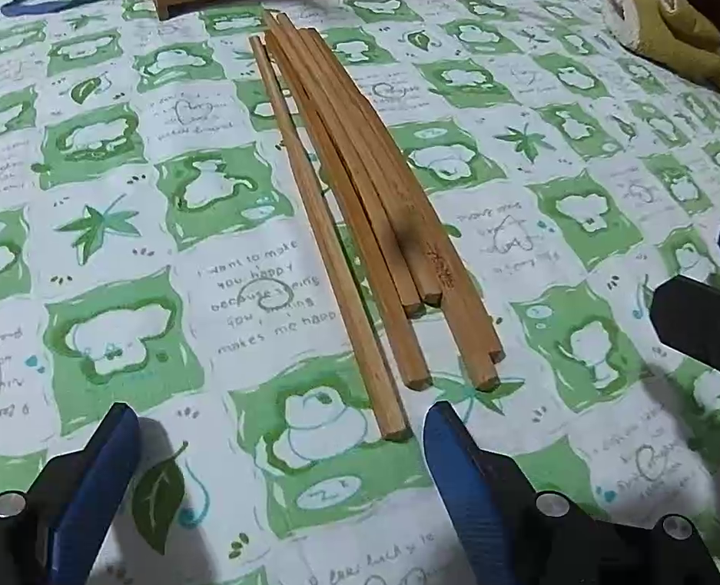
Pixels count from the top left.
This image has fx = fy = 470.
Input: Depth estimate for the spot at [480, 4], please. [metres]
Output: 0.302
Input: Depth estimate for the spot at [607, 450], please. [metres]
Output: 0.128
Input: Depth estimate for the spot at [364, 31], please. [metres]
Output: 0.248
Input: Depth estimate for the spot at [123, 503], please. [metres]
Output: 0.099
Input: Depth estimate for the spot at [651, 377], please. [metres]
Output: 0.146
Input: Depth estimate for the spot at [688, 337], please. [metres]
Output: 0.101
